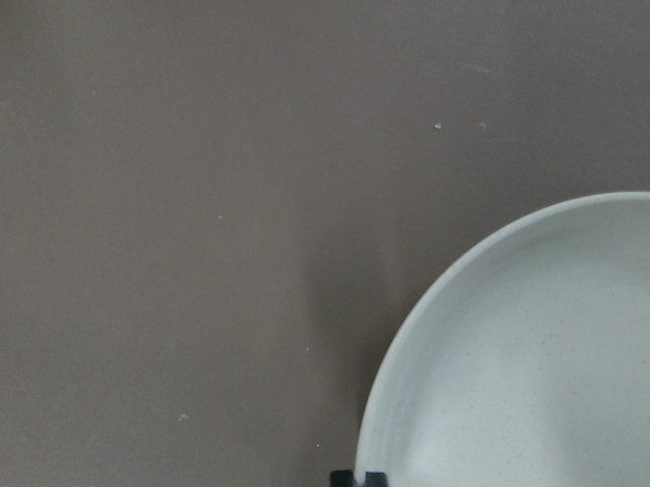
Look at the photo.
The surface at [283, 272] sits 17.1cm from the camera.
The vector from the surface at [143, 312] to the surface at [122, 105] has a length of 7.3cm.
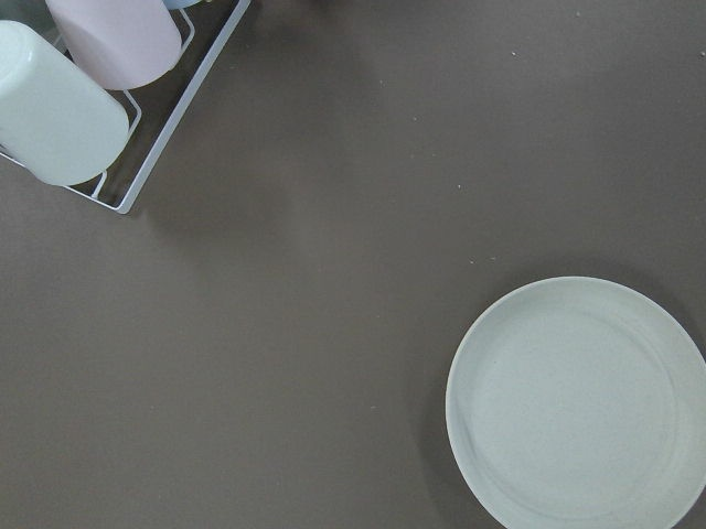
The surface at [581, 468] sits 38.9cm from the camera.
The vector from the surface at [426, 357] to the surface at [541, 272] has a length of 11.7cm.
